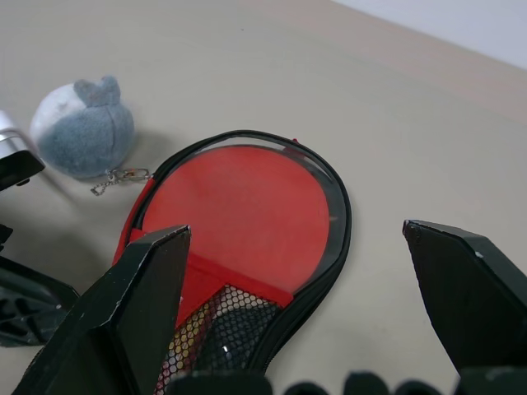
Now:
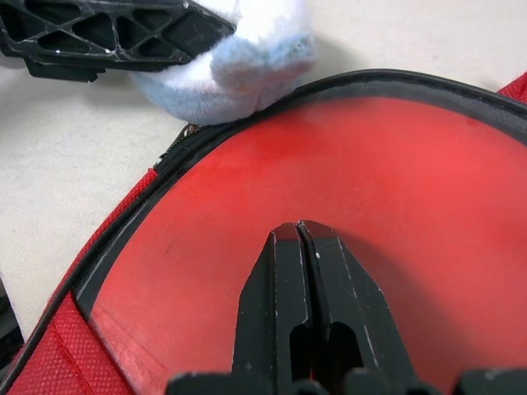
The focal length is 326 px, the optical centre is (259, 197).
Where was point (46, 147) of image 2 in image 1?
out of view
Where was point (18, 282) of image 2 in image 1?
out of view
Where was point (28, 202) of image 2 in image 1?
out of view
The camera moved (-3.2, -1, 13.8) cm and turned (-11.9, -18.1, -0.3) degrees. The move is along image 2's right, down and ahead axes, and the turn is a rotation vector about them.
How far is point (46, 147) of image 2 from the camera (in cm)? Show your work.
In image 1: out of view, so can't triangulate
Estimated depth ≈ 16.5 cm
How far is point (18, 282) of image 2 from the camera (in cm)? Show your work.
In image 1: out of view, so can't triangulate
Estimated depth ≈ 13.2 cm
